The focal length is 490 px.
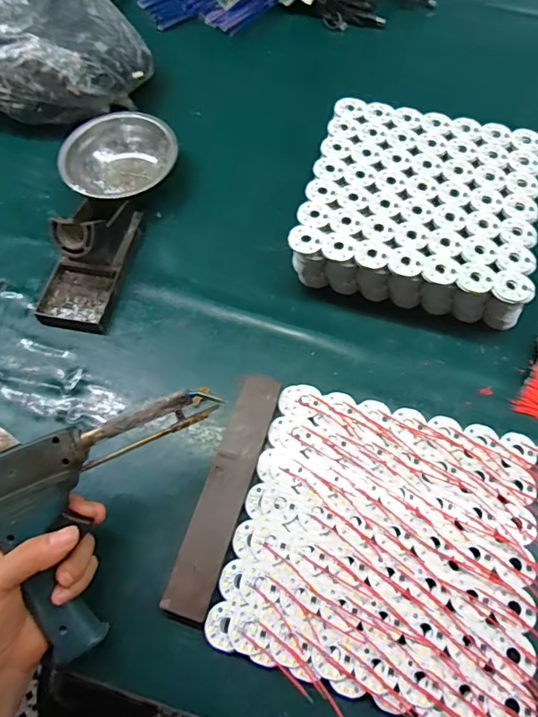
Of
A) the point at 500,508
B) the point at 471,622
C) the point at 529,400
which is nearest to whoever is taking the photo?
the point at 471,622

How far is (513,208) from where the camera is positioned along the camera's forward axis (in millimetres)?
461

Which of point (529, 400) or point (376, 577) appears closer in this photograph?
point (376, 577)

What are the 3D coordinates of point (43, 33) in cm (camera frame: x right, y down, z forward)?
(-25.0, -36.1, 54.3)

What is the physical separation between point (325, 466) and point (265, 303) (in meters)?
0.181

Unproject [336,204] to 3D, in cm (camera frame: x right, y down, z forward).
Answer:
(6.4, -14.7, 46.8)

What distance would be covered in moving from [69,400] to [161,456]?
104mm

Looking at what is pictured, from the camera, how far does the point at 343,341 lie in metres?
0.479

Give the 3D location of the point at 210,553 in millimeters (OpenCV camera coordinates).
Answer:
(-45, 150, 376)

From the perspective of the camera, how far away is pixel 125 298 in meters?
0.501

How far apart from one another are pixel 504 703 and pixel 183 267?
0.456 m

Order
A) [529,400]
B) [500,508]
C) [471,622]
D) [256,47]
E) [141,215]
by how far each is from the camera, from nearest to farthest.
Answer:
1. [471,622]
2. [500,508]
3. [529,400]
4. [141,215]
5. [256,47]

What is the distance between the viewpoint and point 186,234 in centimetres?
54.5

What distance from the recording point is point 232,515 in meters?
0.390

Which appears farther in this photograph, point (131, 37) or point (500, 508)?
point (131, 37)

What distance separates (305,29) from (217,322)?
1.566ft

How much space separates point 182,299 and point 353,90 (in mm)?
392

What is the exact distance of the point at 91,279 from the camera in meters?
0.512

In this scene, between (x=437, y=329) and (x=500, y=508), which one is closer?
(x=500, y=508)

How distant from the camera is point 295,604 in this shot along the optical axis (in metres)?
0.362

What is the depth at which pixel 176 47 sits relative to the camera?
0.665 meters

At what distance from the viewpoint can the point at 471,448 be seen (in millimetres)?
415

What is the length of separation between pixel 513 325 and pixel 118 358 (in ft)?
1.249
